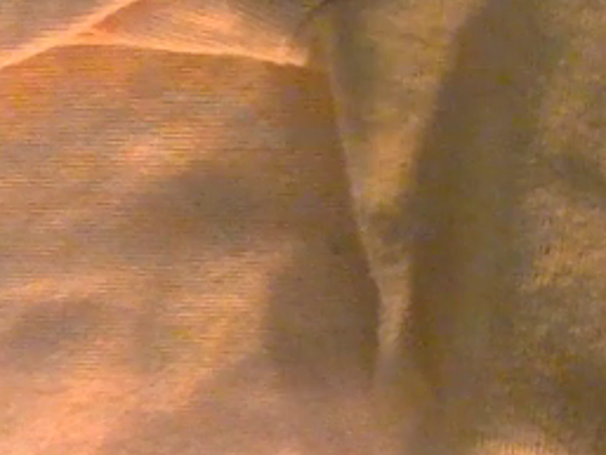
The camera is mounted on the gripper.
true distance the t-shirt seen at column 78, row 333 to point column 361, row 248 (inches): 1.7
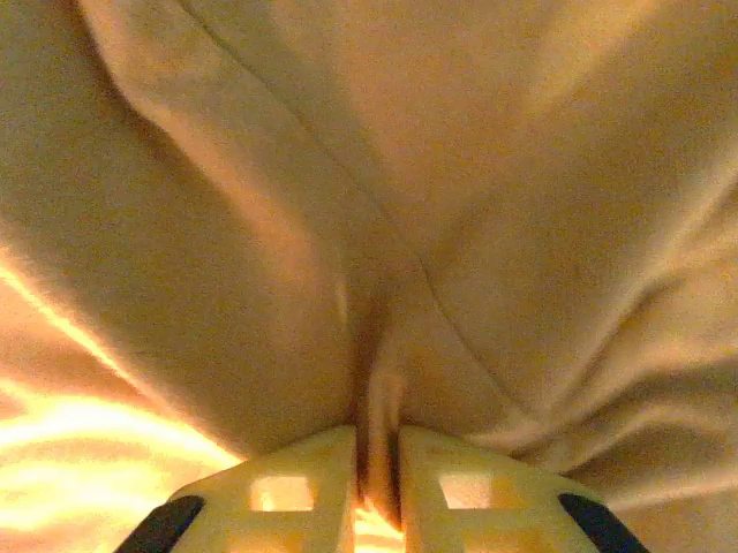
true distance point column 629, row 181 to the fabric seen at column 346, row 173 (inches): 2.0
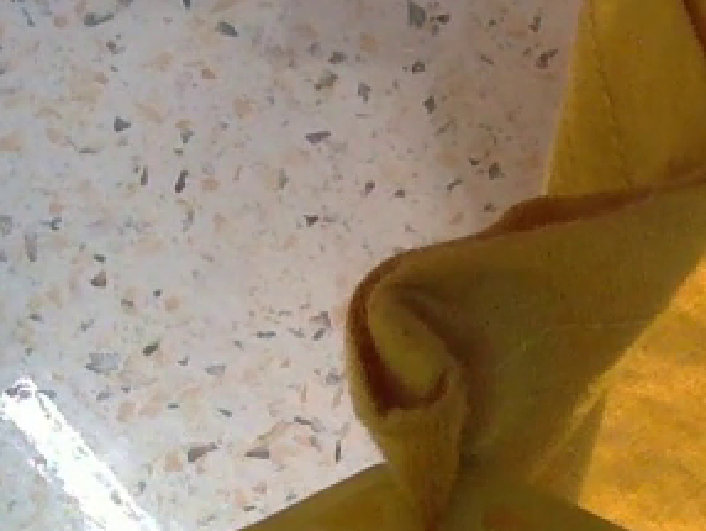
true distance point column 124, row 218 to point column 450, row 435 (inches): 2.7
